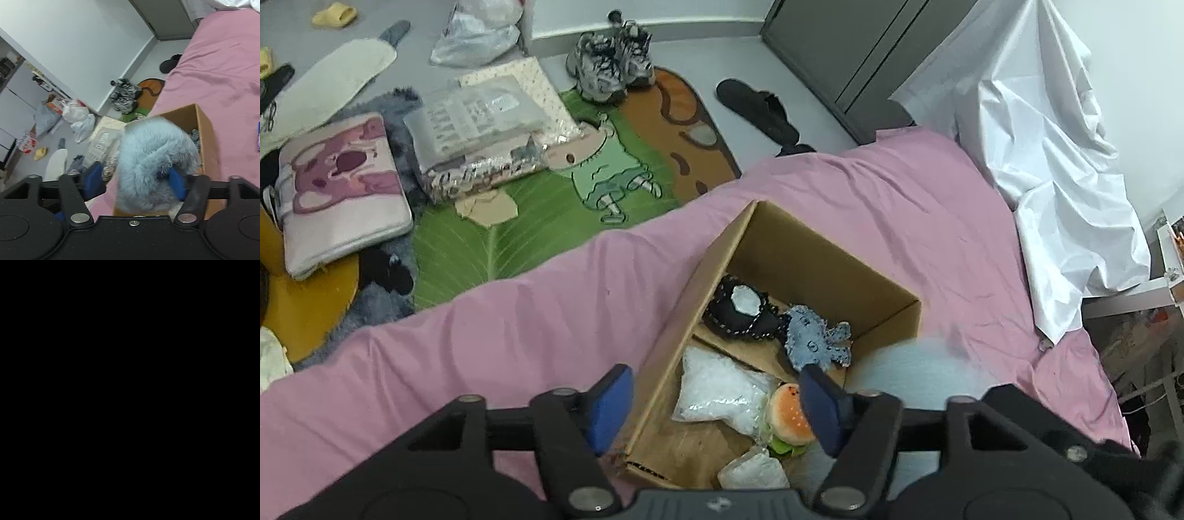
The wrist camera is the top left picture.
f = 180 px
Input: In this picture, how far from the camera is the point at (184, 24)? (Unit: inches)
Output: approx. 46.0 inches
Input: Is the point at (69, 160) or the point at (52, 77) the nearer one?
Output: the point at (52, 77)
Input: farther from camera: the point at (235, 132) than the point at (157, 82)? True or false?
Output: false
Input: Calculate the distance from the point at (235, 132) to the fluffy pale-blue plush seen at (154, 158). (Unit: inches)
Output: approx. 9.7 inches
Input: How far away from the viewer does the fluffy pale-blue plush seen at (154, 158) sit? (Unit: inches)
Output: approx. 4.5 inches
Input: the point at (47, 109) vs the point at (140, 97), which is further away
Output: the point at (47, 109)
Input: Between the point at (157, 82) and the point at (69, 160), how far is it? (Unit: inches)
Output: approx. 34.3 inches
